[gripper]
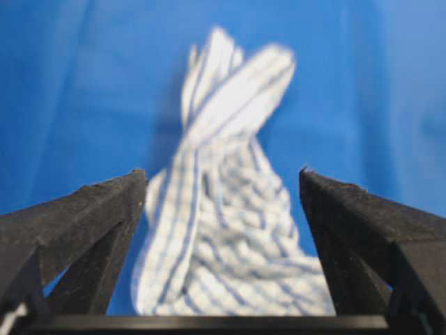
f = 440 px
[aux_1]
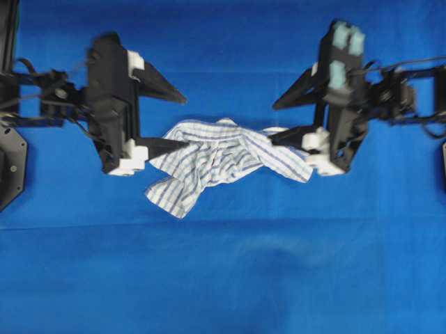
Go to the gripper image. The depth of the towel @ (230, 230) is 34 centimetres.
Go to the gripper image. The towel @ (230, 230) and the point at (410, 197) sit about 15 centimetres from each other.
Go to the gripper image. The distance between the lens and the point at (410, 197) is 36 centimetres.
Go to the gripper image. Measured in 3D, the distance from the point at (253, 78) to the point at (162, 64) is 9 centimetres.
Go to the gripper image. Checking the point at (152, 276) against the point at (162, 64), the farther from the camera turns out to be the point at (162, 64).
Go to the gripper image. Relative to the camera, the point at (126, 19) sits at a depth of 44 centimetres.
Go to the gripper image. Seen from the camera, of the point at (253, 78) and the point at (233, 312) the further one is the point at (253, 78).
